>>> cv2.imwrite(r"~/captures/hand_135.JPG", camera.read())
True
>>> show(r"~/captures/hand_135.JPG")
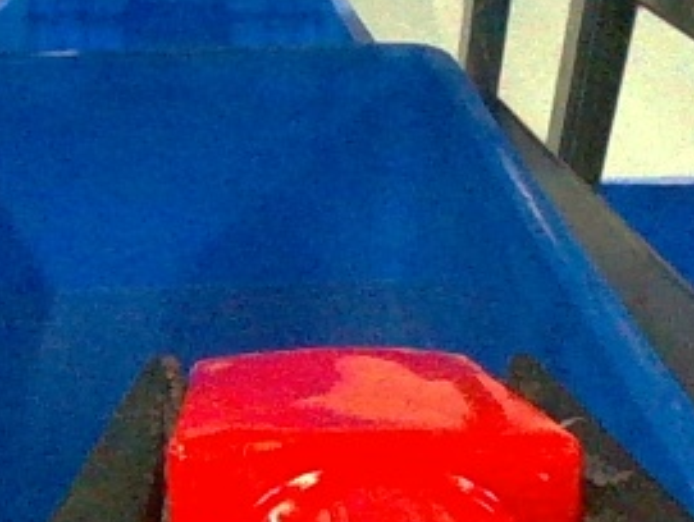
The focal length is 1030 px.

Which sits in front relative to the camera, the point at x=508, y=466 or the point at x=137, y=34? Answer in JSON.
{"estimate": "point at x=508, y=466"}
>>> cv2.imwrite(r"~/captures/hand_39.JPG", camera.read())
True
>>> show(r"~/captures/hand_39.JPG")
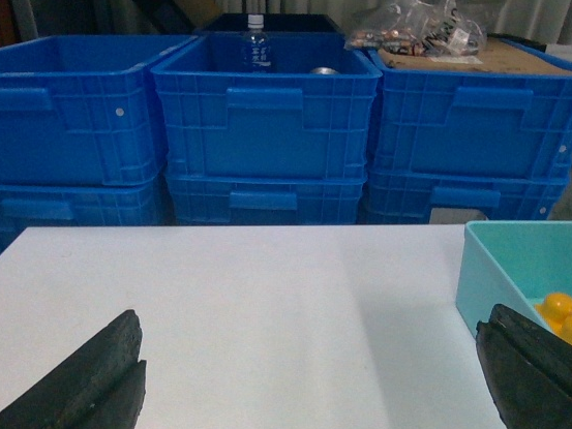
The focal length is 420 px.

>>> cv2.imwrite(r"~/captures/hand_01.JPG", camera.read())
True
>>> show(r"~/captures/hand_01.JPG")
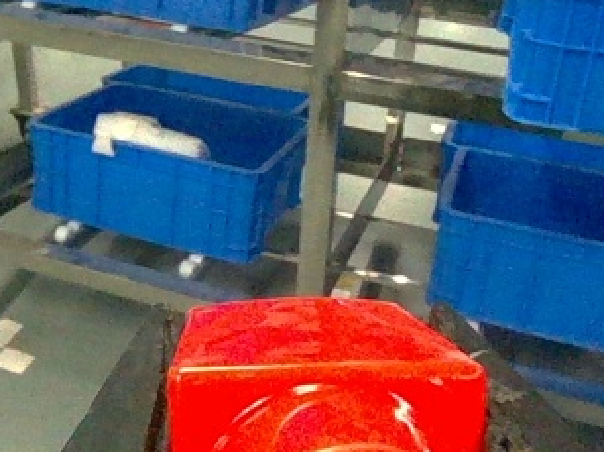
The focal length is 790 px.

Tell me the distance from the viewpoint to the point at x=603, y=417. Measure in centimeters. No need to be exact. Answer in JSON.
{"estimate_cm": 112}
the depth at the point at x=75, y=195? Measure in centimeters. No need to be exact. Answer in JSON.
{"estimate_cm": 133}
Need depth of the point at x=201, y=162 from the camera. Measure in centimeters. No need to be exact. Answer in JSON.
{"estimate_cm": 123}
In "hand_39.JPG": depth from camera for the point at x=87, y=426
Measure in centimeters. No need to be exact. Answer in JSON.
{"estimate_cm": 7}
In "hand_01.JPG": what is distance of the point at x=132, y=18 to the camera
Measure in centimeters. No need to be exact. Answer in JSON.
{"estimate_cm": 104}
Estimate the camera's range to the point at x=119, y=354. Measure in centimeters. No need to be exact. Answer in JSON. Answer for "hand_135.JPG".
{"estimate_cm": 62}
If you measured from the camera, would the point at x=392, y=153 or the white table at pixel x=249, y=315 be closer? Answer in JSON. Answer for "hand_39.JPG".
{"estimate": "white table at pixel x=249, y=315"}
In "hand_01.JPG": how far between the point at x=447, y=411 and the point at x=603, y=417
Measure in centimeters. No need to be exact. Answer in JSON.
{"estimate_cm": 113}
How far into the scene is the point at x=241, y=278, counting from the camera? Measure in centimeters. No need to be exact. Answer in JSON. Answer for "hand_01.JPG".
{"estimate_cm": 138}
